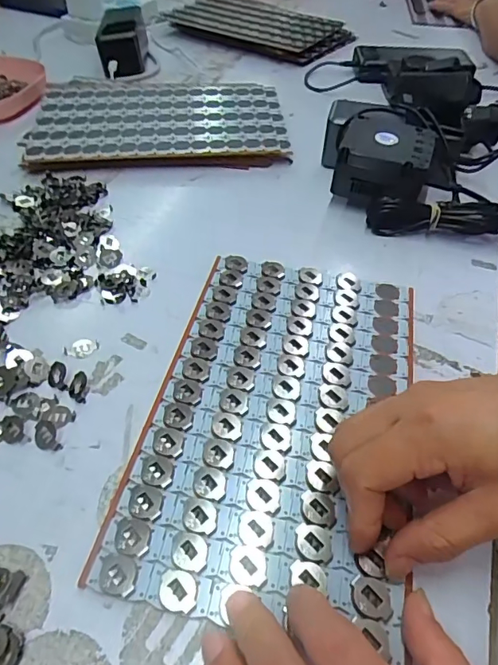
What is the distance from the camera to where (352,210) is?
17.17 inches

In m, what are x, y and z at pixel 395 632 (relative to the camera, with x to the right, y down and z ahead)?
(0.068, 0.138, 0.217)

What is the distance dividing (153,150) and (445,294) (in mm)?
313

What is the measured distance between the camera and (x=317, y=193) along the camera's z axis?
466mm

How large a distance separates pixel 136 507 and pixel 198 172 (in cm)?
34.7

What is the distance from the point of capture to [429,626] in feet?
0.67

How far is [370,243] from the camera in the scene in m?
0.41

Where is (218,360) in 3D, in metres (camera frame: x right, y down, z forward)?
(-0.021, 0.019, 0.319)

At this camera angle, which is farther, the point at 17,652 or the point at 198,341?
the point at 198,341

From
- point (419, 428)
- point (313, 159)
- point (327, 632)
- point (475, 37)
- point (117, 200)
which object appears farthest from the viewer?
point (475, 37)

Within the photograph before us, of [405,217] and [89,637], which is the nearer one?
[89,637]

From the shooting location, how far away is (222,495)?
10.04 inches

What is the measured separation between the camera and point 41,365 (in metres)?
0.31

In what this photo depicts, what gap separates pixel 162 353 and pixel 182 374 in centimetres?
2.8

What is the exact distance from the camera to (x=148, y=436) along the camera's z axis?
0.28 m

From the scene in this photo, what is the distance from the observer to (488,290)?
373 mm

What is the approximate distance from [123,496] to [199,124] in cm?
41.1

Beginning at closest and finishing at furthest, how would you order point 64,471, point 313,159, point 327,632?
point 327,632
point 64,471
point 313,159

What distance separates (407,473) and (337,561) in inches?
2.59

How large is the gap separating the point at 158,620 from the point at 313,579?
75 millimetres

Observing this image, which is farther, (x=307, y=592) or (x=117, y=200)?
(x=117, y=200)

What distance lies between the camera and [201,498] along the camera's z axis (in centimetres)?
25.3

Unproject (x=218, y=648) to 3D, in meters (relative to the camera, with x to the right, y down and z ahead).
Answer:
(-0.013, 0.137, 0.204)
